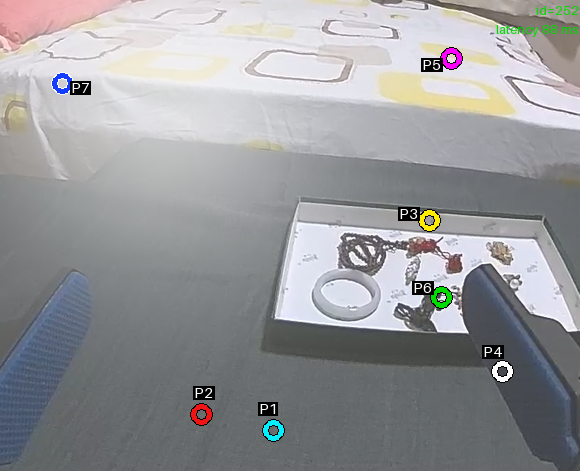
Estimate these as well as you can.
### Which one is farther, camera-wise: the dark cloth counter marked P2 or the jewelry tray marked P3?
The jewelry tray.

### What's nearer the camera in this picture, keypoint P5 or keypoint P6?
Keypoint P6.

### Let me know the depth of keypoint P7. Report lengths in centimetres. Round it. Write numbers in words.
Eighty-five centimetres.

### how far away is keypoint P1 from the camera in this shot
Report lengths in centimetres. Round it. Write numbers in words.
Thirty-six centimetres.

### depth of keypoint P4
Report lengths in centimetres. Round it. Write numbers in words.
Nine centimetres.

